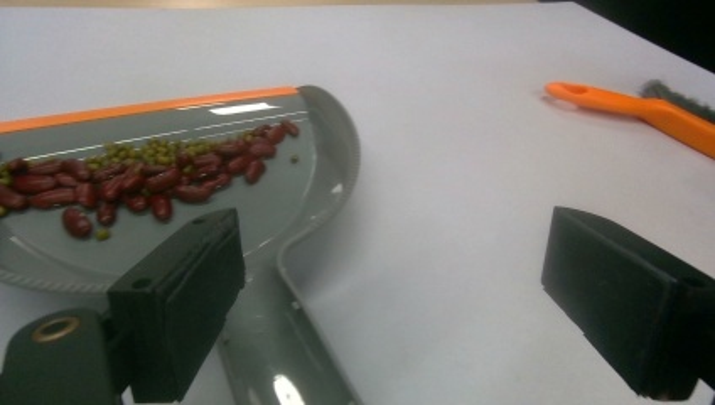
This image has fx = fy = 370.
Query: For this image, determine the depth of the spot at pixel (154, 351). Give it in cm. No need to be exact. Reply in plain English.
Result: In camera coordinates, the spot at pixel (154, 351) has a depth of 6 centimetres.
Query: For this image, determine the depth of the spot at pixel (457, 162). Give it in cm. No need to be exact. Reply in plain English.
Result: In camera coordinates, the spot at pixel (457, 162) has a depth of 24 centimetres.
Query: For this image, determine the depth of the spot at pixel (61, 255). Give it in cm. No need to be exact. Reply in plain English.
Result: In camera coordinates, the spot at pixel (61, 255) has a depth of 15 centimetres.
Query: For this image, determine the depth of the spot at pixel (127, 24). Give it in cm. No need to be exact. Reply in plain English.
Result: In camera coordinates, the spot at pixel (127, 24) has a depth of 28 centimetres.
Query: For this image, determine the depth of the spot at pixel (387, 242). Give it in cm. No need to be exact. Reply in plain English.
Result: In camera coordinates, the spot at pixel (387, 242) has a depth of 19 centimetres.
